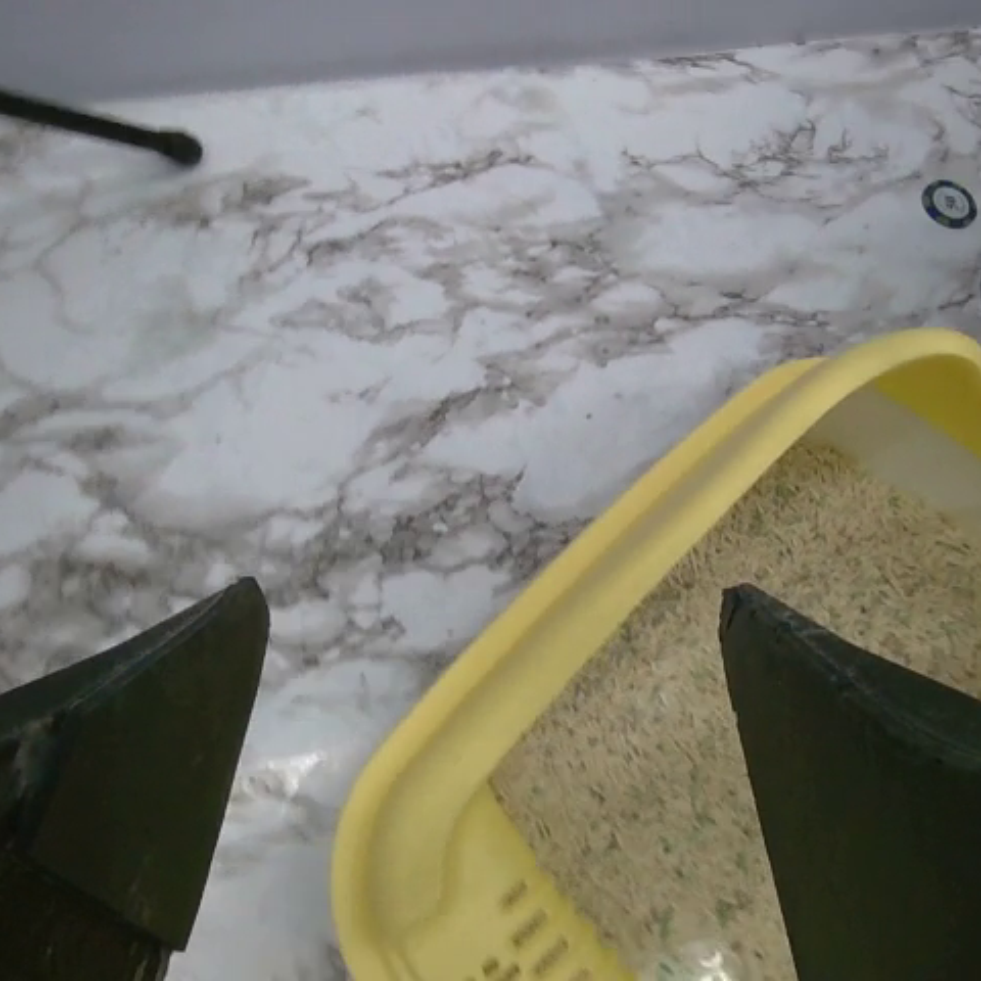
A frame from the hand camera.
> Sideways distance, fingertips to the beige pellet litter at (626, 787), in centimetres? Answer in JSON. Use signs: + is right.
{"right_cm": 5.5}
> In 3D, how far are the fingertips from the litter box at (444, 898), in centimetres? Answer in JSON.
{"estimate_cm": 17.2}
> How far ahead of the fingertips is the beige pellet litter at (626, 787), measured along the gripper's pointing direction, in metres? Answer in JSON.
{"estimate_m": 0.058}
